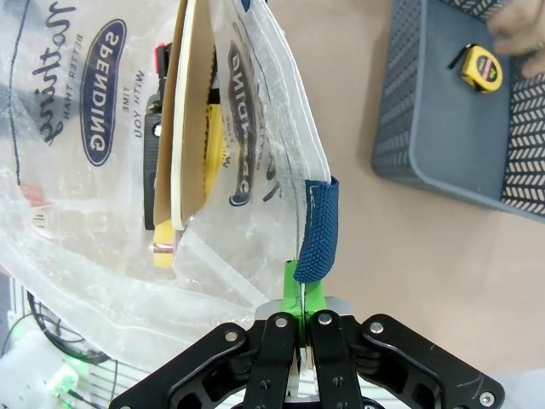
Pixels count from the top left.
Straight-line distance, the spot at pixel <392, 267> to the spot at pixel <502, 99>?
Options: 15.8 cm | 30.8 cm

30.8 cm

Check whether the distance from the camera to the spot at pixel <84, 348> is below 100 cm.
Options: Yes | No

Yes

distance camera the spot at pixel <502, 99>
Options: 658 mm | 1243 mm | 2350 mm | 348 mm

348 mm

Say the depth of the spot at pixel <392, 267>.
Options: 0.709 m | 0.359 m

0.359 m

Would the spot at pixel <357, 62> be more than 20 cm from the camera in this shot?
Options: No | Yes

Yes

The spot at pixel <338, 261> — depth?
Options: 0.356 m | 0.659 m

0.356 m

